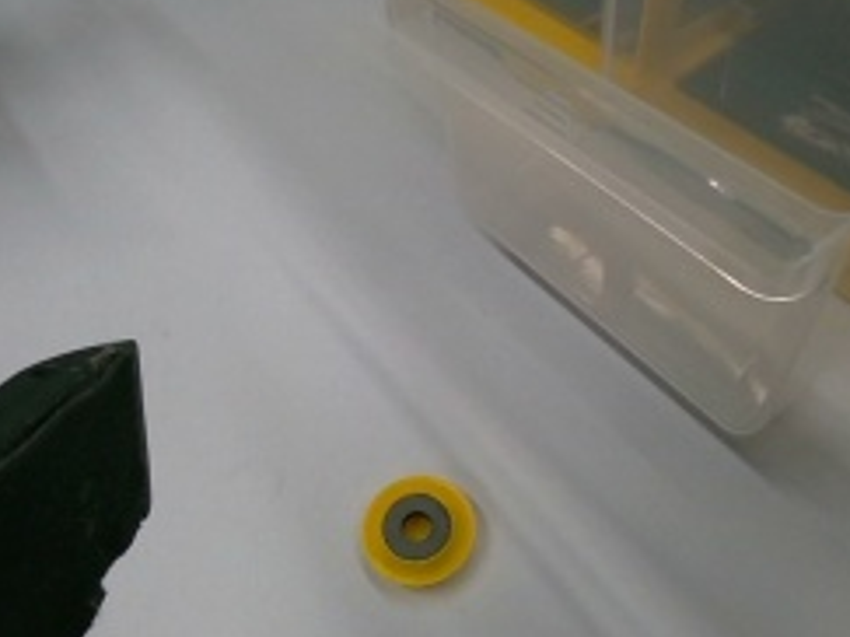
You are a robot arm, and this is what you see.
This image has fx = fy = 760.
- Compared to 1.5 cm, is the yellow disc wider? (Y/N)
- Y
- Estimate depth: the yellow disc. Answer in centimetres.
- ~20 cm
